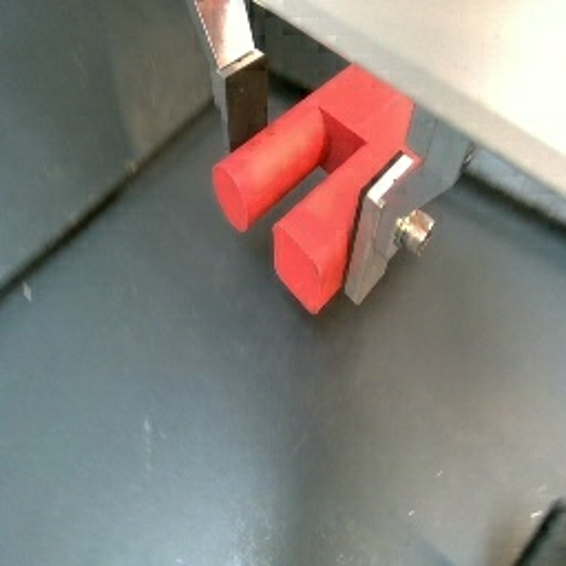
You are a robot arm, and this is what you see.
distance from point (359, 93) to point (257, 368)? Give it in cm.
~11.4 centimetres

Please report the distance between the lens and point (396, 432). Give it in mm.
Close to 134 millimetres.

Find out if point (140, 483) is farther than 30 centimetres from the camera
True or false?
false

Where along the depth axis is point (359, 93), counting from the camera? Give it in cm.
It's 17.5 centimetres away.

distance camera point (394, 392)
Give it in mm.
About 142 millimetres.

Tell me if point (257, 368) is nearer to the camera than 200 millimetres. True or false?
true

